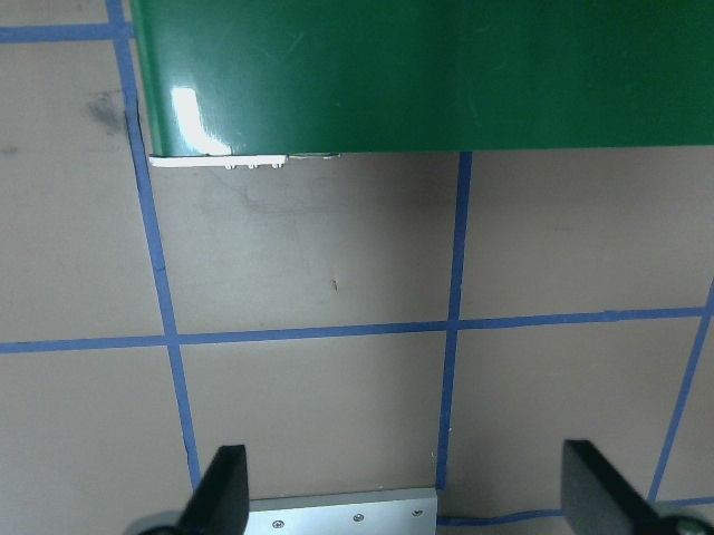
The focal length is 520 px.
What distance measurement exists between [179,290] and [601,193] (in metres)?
0.350

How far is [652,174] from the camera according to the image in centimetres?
41.3

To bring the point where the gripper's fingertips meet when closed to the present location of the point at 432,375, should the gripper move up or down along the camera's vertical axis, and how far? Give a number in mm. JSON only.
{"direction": "down", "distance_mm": 41}

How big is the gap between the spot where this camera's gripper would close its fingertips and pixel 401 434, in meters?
0.353

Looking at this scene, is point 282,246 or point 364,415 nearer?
point 282,246

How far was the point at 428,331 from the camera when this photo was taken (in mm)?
454

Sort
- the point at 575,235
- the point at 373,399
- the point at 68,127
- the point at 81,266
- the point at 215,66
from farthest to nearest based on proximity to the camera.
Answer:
the point at 373,399 → the point at 575,235 → the point at 81,266 → the point at 68,127 → the point at 215,66

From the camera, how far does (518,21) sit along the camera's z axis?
0.294 m

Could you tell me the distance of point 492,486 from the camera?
537 mm

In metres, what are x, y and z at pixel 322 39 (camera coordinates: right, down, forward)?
(-0.022, -0.127, 0.288)

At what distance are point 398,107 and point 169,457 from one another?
1.262ft

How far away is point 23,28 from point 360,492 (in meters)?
0.481

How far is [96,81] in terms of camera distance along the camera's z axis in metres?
0.350

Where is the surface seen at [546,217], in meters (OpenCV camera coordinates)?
(0.150, -0.040, 0.421)

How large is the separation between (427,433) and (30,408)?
35.9cm

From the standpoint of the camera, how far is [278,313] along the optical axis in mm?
434

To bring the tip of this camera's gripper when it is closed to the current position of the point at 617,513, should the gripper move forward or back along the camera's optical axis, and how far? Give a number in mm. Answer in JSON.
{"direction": "back", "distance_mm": 47}

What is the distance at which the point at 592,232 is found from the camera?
16.92 inches

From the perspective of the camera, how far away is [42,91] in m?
0.350

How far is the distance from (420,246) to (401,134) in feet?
0.426

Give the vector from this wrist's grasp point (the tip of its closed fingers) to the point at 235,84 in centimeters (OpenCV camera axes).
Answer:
(-8.3, -16.2, 13.2)

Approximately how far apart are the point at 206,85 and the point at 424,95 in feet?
0.409

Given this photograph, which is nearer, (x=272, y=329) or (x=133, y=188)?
(x=133, y=188)

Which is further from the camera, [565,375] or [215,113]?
[565,375]

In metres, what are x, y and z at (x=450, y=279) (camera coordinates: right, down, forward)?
(0.074, 0.011, 0.435)

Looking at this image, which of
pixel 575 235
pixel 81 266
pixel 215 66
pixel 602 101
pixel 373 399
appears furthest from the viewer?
pixel 373 399

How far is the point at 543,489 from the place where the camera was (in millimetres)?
545
